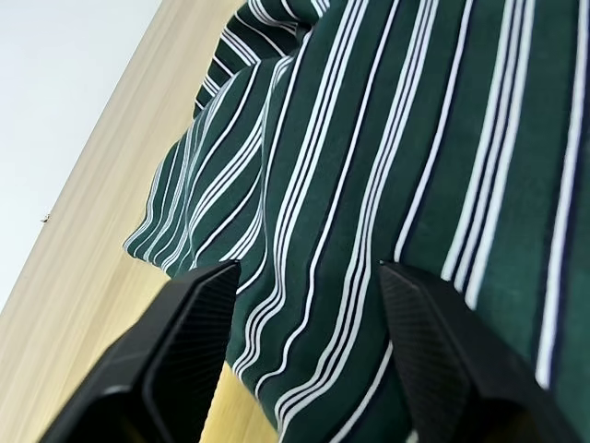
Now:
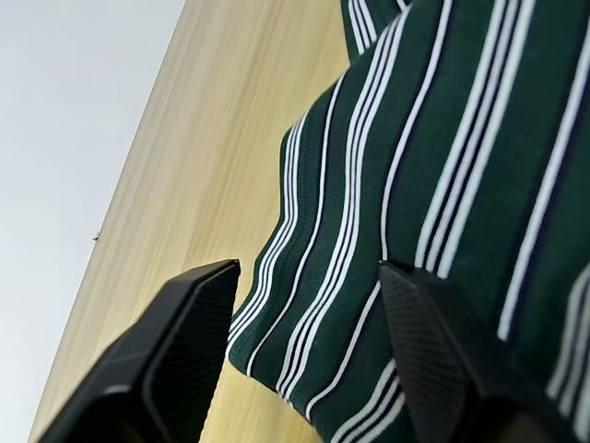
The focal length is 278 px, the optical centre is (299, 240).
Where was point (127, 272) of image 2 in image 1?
[76, 248]
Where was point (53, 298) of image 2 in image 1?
out of view
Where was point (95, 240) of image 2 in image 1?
[44, 222]
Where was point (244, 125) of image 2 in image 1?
hidden
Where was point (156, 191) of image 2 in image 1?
[112, 177]
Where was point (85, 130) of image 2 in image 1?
[45, 114]
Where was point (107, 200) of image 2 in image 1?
[59, 184]
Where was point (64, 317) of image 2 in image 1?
[2, 298]
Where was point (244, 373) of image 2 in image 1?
hidden
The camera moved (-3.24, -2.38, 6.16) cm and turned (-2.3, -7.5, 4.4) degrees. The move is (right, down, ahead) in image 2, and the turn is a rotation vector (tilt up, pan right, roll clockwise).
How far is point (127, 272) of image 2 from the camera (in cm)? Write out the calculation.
In image 1: (76, 248)
Lens distortion: small
Corrected for the turn = (76, 248) rotated by (2.3, 7.5, -4.4) degrees = (131, 251)
Shift in y = 251 - 272 = -21 px
Pixels from centre = 251 - 240 = 11 px
Depth = (focal length * move down - pixels from centre * move ahead) / shift = (278 * (-2.38) - 11 * 6.16) / (-21) = (-661.64 - 67.76) / (-21) = -729.4 / (-21) = 34.7 cm
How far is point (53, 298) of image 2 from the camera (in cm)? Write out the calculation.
In image 1: out of view, so can't triangulate
Estimated depth: about 57.6 cm
